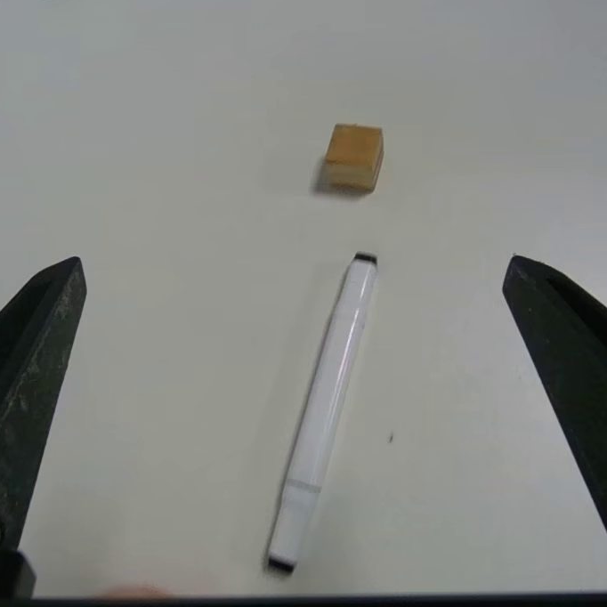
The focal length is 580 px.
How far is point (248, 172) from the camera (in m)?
0.336
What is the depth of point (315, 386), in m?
0.273
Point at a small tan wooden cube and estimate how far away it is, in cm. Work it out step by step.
Position in the image: (352, 167)
Edges: (348, 190), (359, 126)
Apparent span = sqrt((359 - 348)^2 + (190 - 126)^2) = 65 px
Real span ≈ 3.5 cm
Distance from the camera = focal length * real span / apparent span = 580 * 3.5 / 65 = 31.2 cm
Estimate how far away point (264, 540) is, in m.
0.263
